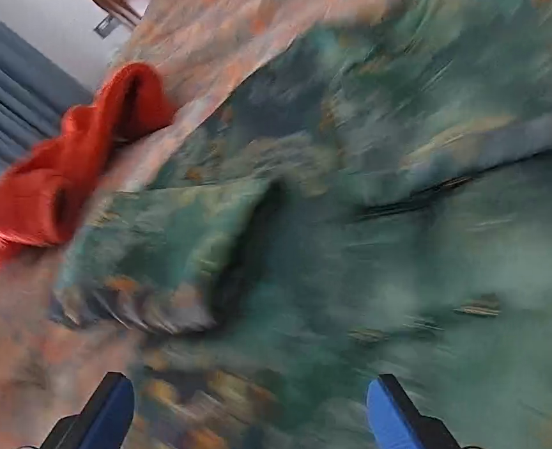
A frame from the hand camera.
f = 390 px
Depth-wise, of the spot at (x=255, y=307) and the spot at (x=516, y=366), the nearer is the spot at (x=516, y=366).
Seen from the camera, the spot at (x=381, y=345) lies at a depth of 203 millimetres.
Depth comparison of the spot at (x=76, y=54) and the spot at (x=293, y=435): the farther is the spot at (x=76, y=54).
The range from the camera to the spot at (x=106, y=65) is 2122 millimetres.
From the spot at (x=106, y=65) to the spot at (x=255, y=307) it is 2355 millimetres.
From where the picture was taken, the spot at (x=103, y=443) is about 80 millimetres away.
